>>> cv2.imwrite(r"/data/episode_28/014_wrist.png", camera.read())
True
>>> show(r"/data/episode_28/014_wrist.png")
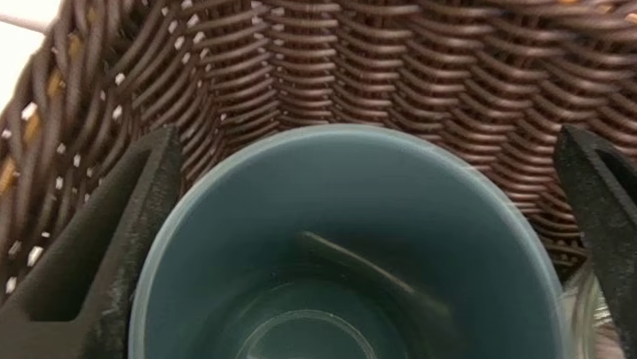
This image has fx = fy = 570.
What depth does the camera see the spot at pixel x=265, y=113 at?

21.7 centimetres

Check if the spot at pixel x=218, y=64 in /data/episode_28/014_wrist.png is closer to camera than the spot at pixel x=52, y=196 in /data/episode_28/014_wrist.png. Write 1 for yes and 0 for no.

0

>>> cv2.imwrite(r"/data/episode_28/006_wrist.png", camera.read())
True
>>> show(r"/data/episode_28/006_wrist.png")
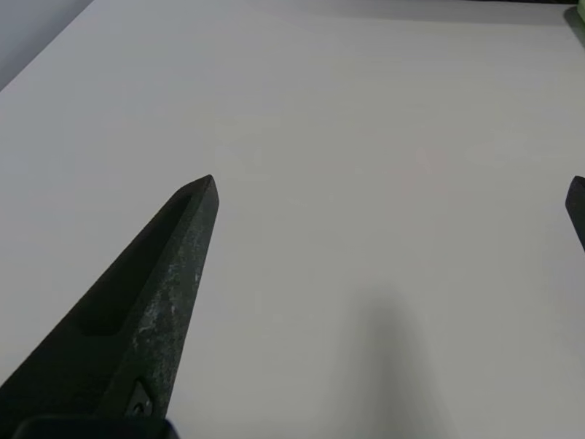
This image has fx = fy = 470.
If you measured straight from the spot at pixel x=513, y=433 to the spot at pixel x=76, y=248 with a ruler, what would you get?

20.8 centimetres

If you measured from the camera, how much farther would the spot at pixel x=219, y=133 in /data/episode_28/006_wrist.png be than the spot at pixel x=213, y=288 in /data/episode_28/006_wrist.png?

7.5 centimetres

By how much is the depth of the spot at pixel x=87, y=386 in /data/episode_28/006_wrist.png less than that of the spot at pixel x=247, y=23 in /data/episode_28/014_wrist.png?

10.7 centimetres

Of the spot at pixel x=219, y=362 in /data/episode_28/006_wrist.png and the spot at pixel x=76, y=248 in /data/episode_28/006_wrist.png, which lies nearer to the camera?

the spot at pixel x=219, y=362 in /data/episode_28/006_wrist.png

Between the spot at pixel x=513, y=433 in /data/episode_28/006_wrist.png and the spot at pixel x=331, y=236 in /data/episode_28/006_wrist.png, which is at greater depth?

the spot at pixel x=331, y=236 in /data/episode_28/006_wrist.png

